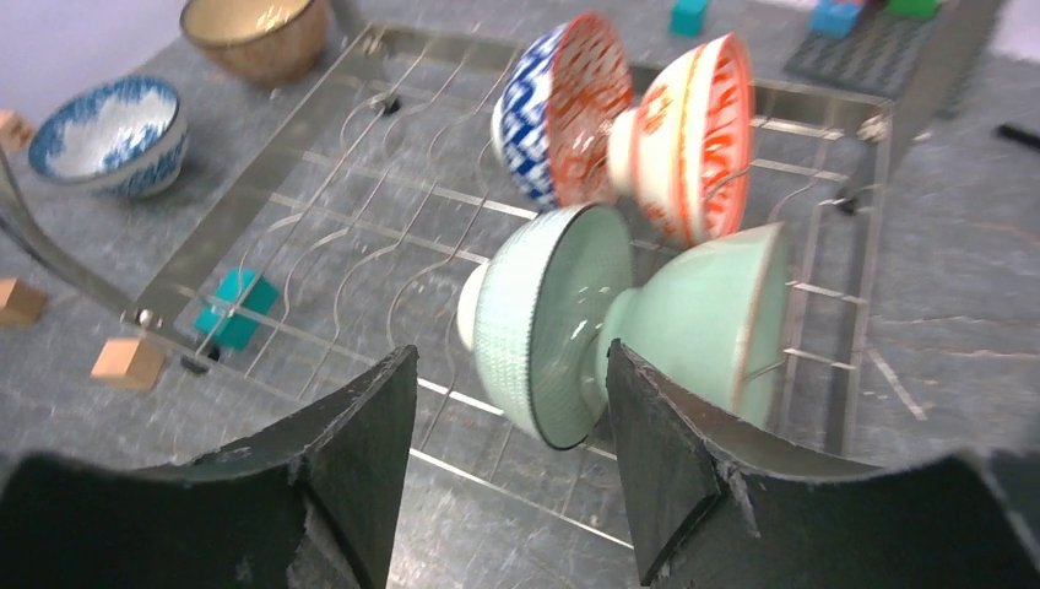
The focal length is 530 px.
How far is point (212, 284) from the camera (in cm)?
39.5
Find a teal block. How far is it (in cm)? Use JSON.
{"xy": [232, 330], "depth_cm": 35.1}
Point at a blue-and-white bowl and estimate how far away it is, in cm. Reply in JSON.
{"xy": [109, 144], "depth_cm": 46.1}
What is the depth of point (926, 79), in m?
0.27
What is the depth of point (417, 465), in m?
0.31
